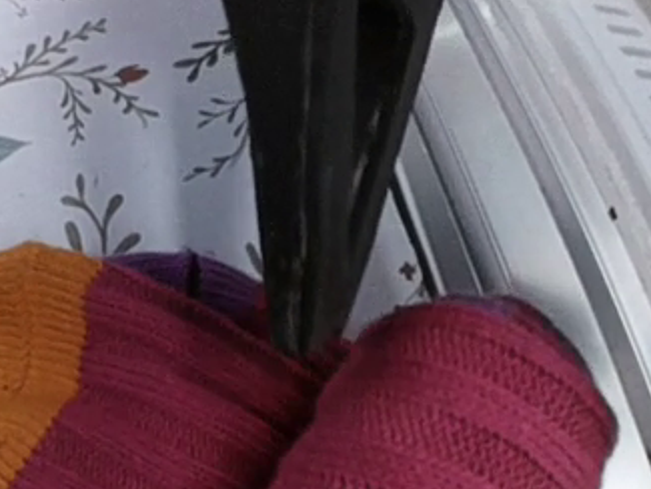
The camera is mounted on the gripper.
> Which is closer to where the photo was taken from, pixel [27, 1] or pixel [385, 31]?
Pixel [385, 31].
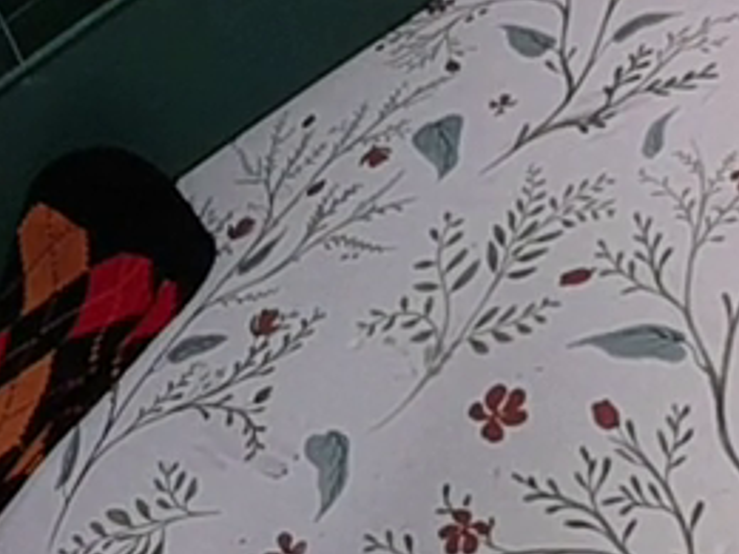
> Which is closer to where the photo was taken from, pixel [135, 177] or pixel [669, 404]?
Pixel [669, 404].
